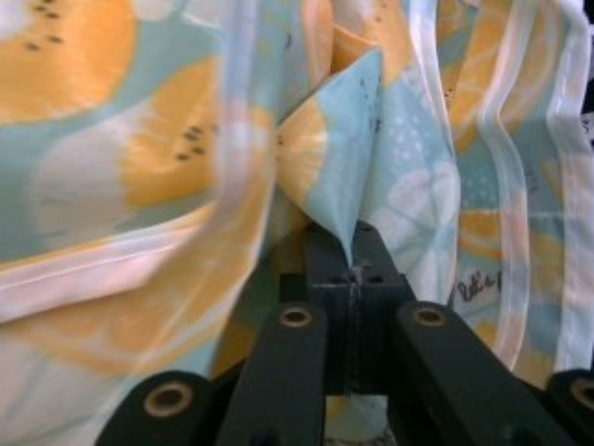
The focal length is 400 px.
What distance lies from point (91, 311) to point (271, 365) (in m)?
0.050

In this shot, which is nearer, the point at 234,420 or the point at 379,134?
the point at 234,420

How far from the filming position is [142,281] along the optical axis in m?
0.087

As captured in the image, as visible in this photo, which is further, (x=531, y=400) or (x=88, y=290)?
(x=88, y=290)

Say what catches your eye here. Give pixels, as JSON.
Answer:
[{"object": "cloth", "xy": [190, 168]}]

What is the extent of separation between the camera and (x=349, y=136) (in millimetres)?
105

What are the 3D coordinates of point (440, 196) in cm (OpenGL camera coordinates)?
(5.3, 1.0, -14.6)

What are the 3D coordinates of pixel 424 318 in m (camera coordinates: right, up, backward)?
(0.023, -0.017, -0.072)

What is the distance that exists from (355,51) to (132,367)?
124 millimetres

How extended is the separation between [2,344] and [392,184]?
11.2 centimetres

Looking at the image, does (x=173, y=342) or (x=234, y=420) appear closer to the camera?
(x=234, y=420)

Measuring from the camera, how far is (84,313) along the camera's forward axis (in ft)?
0.289

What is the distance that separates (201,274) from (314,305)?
0.105 ft

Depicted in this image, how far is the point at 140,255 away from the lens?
0.285ft

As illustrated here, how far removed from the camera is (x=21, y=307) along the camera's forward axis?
82mm

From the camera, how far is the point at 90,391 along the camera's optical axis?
89 mm

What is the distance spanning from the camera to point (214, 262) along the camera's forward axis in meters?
0.093

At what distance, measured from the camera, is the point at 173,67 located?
0.113 metres
